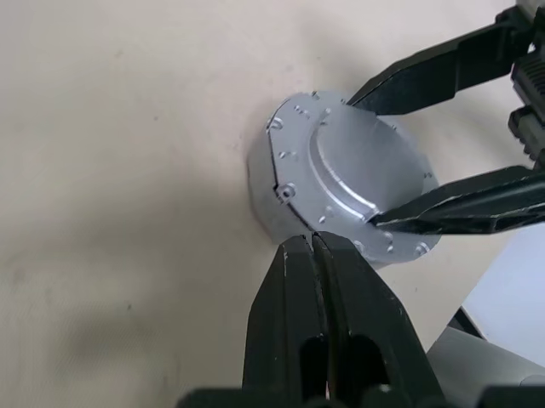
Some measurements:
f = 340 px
Can you tell how far the point at (372, 235) is from the camera (centimeters)? -> around 13.6 cm
Distance of the motor housing at (263, 192) from the lens (centimeters)? -> around 14.3 cm
Give me the depth of the point at (86, 182). Answer in centimeters. -> around 12.9 cm
